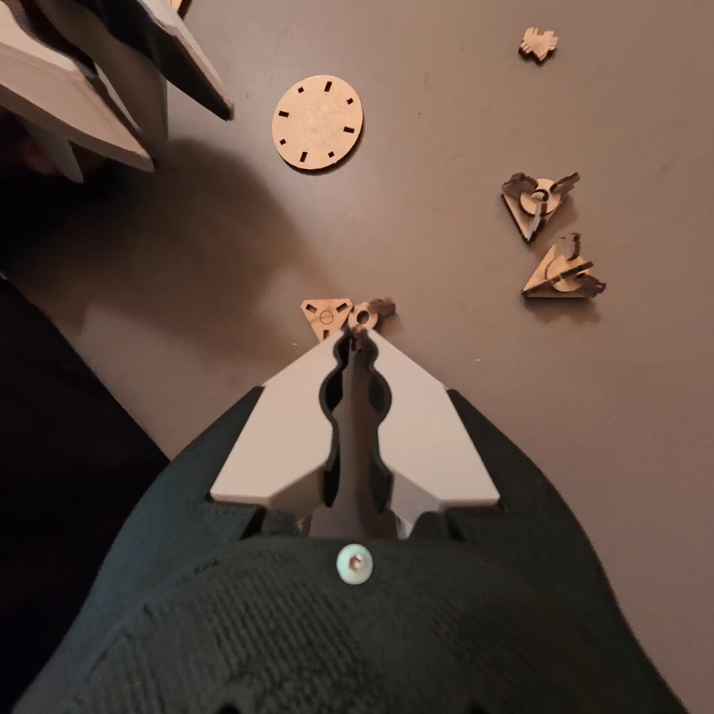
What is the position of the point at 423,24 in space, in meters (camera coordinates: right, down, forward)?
(0.036, -0.181, 0.163)

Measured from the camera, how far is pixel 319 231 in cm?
17.0

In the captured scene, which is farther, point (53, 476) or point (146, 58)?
point (53, 476)

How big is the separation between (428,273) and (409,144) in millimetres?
71

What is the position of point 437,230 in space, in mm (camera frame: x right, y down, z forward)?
(43, -67, 160)

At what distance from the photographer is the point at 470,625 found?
43 mm

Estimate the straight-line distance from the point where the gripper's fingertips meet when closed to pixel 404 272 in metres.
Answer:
0.042

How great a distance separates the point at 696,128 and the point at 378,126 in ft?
0.495

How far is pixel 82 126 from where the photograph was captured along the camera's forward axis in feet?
0.289

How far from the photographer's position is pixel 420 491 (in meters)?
0.066

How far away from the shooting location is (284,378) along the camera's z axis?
0.324 ft

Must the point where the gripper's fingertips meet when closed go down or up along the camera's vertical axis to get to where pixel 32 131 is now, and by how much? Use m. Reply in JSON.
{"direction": "up", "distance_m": 0.068}

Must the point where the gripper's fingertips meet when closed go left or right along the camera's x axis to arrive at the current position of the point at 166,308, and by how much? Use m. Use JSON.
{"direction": "left", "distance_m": 0.118}

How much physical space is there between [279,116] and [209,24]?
81 millimetres

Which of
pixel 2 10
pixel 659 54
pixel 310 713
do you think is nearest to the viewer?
pixel 310 713

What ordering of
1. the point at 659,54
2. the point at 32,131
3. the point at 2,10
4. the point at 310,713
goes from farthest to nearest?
the point at 659,54
the point at 32,131
the point at 2,10
the point at 310,713

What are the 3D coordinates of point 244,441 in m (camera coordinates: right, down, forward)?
(-0.029, 0.021, 0.076)

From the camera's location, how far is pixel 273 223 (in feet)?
0.574

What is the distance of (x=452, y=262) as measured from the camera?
15.8 cm

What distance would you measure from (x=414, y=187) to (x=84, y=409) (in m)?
0.224

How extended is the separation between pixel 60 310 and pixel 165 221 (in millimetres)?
94

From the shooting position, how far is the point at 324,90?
0.554ft

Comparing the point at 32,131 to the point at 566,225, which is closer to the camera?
the point at 32,131

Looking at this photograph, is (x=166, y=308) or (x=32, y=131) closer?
(x=32, y=131)

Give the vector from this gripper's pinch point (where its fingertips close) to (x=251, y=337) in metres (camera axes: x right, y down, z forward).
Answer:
(-0.062, 0.003, 0.023)

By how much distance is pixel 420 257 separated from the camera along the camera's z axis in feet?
0.528

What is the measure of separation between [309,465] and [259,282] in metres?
0.134
